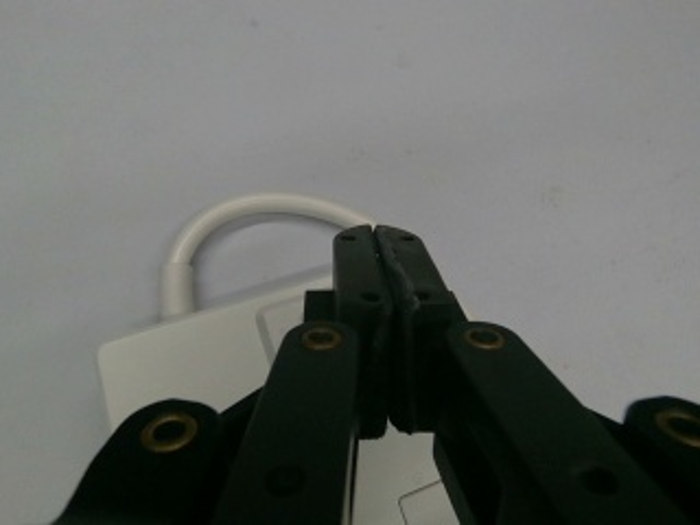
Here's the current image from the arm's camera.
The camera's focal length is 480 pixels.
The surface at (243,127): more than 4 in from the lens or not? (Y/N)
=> Y.
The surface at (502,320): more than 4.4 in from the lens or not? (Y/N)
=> Y.
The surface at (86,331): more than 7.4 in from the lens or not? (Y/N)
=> N.
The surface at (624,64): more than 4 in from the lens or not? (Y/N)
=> Y.
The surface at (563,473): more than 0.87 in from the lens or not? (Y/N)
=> Y.
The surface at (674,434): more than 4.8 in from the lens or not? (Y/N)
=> N.
